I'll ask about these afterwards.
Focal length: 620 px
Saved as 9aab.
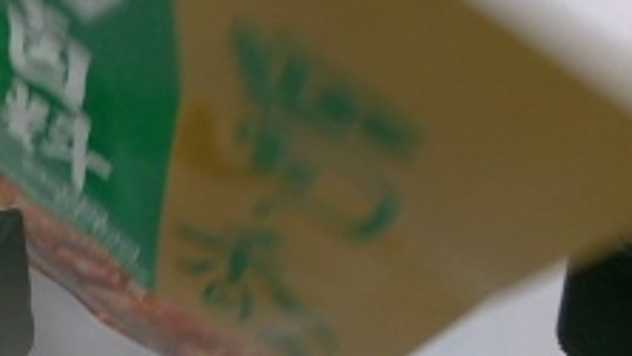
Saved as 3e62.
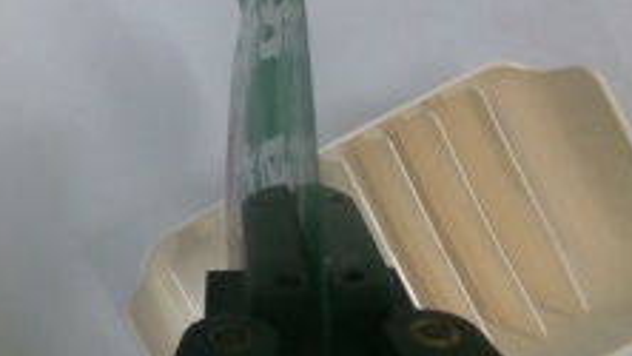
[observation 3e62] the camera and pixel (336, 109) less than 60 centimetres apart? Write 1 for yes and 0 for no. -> 1
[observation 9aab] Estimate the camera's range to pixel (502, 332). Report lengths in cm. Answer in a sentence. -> The camera is 28.2 centimetres from pixel (502, 332).
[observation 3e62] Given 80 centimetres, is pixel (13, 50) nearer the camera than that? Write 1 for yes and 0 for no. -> 1
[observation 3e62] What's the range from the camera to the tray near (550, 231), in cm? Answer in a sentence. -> Its depth is about 34.6 centimetres.
